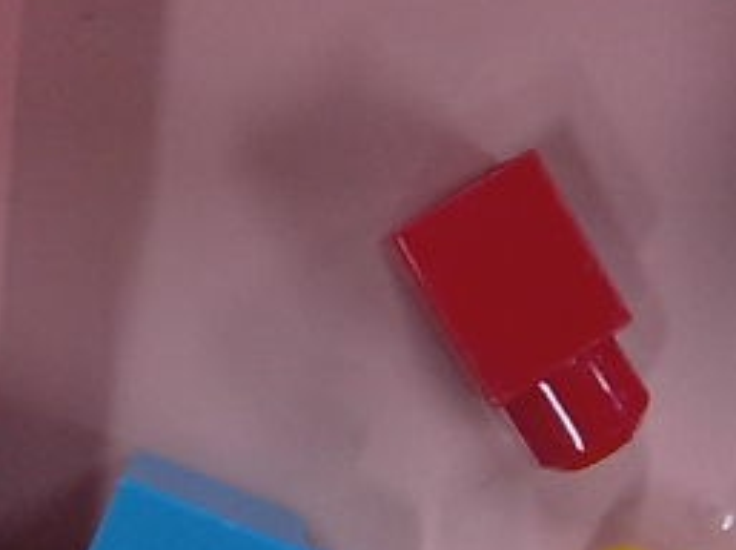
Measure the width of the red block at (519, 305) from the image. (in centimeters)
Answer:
Around 3.5 centimeters
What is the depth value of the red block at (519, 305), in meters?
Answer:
Around 0.271 meters
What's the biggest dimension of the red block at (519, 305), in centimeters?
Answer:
Around 6.3 centimeters
